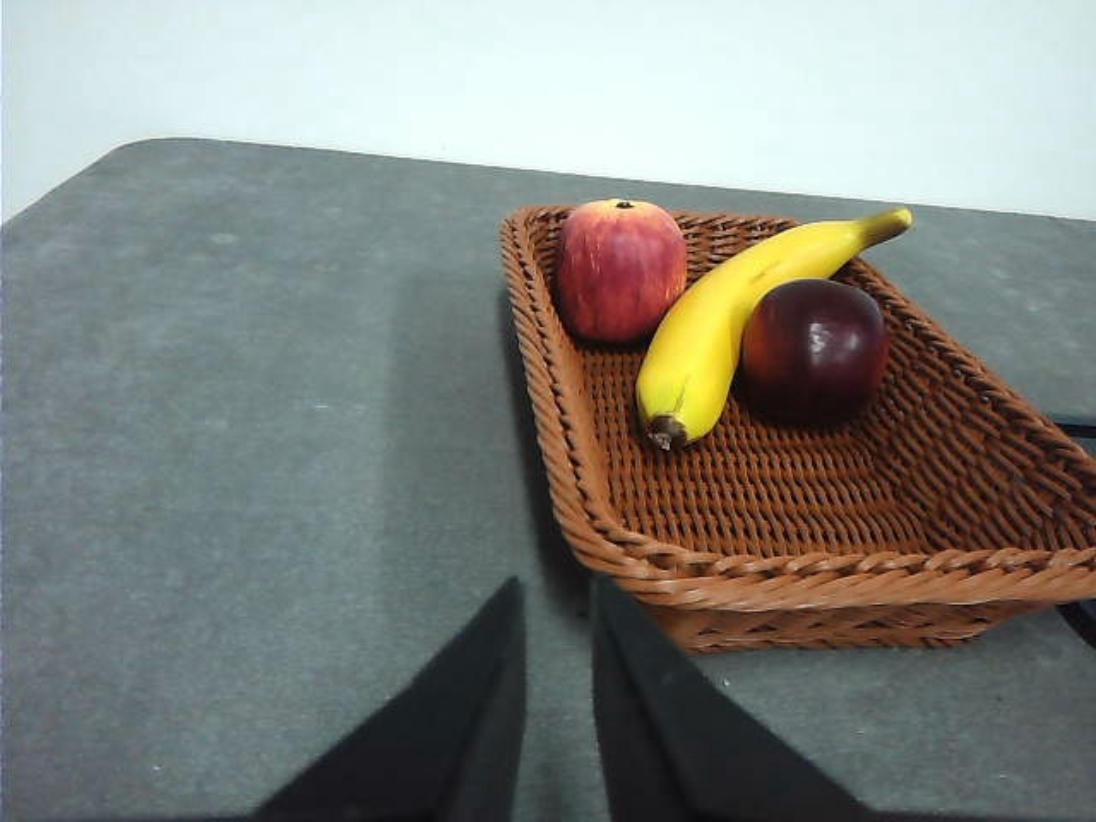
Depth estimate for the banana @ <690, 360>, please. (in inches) 13.3 in
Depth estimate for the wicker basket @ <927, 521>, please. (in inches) 12.6 in
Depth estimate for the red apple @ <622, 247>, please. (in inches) 14.9 in
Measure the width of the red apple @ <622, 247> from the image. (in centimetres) 6.5 cm
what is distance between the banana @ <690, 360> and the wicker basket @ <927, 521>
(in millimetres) 116 mm
